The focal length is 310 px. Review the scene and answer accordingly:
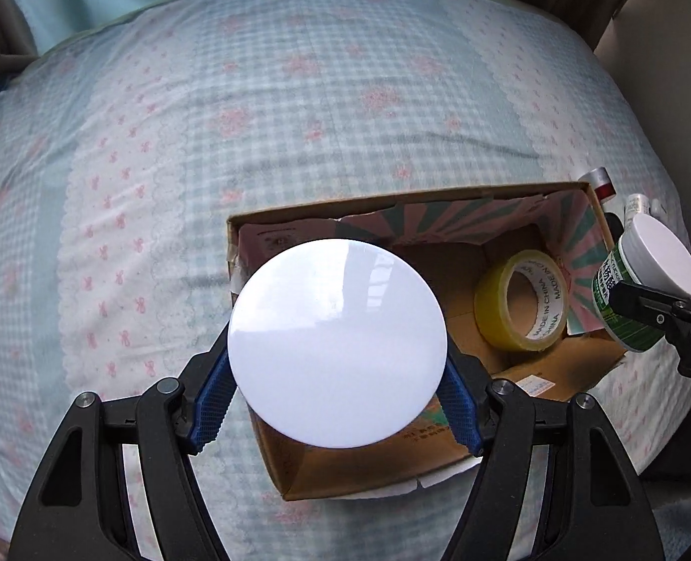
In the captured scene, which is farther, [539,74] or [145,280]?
[539,74]

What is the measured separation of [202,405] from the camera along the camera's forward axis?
7.4 centimetres

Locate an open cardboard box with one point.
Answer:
[527,384]

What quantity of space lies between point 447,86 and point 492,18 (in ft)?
0.979

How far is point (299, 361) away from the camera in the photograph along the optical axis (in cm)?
8.6

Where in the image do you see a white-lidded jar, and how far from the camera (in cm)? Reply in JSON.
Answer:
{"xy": [337, 347], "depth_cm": 8.8}

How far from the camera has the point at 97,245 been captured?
245mm

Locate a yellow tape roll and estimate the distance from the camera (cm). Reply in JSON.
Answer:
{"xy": [522, 307], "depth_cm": 28.3}

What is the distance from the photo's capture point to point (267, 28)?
1.042 feet

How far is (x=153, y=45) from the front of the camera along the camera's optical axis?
0.977ft

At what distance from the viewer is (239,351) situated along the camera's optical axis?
3.36 inches

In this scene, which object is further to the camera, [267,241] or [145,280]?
[145,280]

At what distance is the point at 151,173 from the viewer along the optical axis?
0.266 metres

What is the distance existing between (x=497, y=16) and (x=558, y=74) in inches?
6.80

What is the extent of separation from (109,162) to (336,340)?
358 millimetres

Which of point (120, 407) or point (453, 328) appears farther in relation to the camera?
point (453, 328)

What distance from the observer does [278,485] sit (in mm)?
142

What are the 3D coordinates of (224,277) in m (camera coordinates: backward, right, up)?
(-0.257, -0.106, 0.002)

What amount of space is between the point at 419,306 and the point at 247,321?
5.3cm

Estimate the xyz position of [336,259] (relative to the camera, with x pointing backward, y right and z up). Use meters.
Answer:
(-0.099, -0.003, 0.007)
